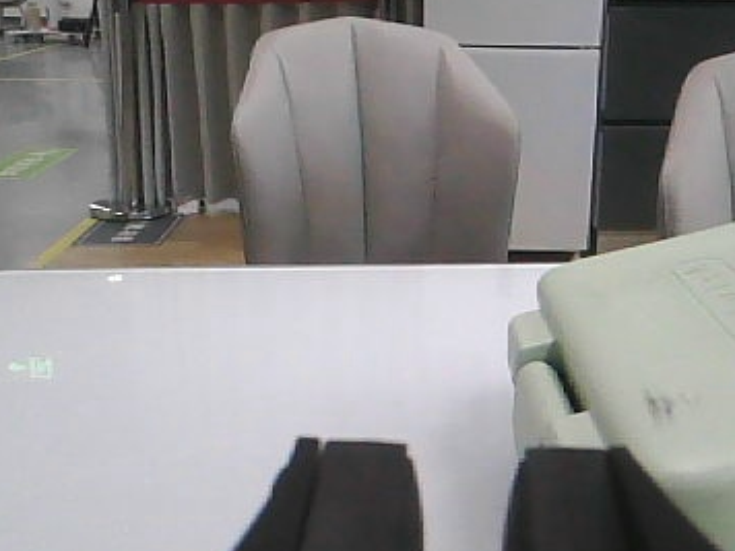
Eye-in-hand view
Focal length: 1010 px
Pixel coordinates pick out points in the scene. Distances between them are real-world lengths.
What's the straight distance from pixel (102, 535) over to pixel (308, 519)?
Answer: 443 mm or so.
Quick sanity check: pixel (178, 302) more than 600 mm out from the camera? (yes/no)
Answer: yes
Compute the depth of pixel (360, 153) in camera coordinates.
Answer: 1765 mm.
